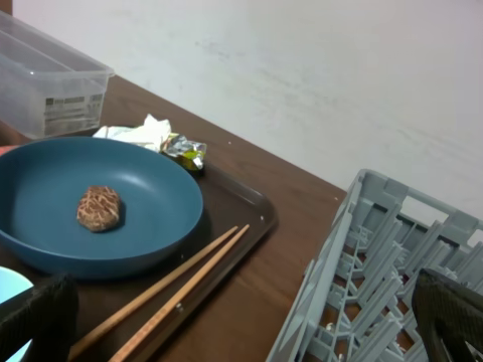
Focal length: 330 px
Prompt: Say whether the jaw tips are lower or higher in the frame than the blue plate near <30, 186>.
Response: lower

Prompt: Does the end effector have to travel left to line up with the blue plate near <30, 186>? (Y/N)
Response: Y

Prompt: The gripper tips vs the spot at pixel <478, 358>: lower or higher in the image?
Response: higher

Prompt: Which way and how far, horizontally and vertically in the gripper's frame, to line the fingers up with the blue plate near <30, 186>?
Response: 228 mm to the left, 76 mm down

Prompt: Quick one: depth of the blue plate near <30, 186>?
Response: approximately 339 mm

